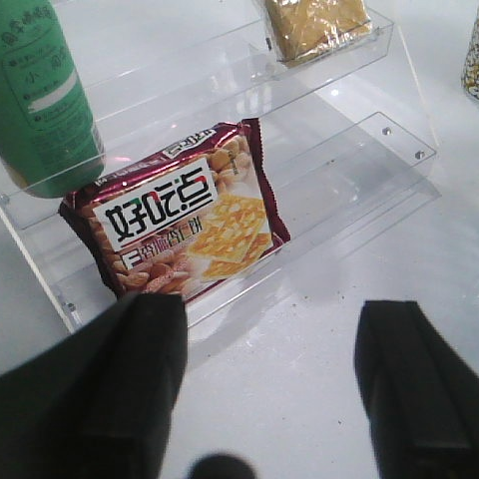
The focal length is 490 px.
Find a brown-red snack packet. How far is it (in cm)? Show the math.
Pixel: (180, 220)
Opposite edges: (96, 262), (266, 181)
Size in pixels = sqrt((266 - 96)^2 + (262 - 181)^2) = 188 px
Actual size: about 13.6 cm
Depth = focal length * actual size / size in pixels = 490 * 13.6 / 188 = 35.4 cm
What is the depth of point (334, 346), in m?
0.374
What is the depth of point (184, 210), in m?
0.336
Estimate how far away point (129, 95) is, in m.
0.573
